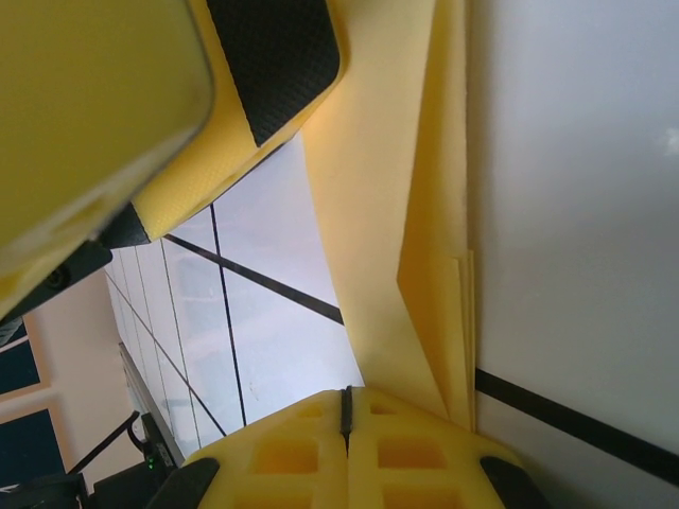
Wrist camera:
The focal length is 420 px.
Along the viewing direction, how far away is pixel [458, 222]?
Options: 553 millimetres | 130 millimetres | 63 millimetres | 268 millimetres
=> 63 millimetres
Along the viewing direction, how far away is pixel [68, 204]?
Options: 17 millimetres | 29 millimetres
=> 29 millimetres
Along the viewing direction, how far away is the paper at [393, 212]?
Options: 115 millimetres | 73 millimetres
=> 73 millimetres
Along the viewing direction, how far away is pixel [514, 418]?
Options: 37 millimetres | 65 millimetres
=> 65 millimetres
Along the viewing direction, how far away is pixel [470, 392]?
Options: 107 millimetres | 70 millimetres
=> 70 millimetres
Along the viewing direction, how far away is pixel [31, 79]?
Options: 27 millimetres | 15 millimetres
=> 27 millimetres
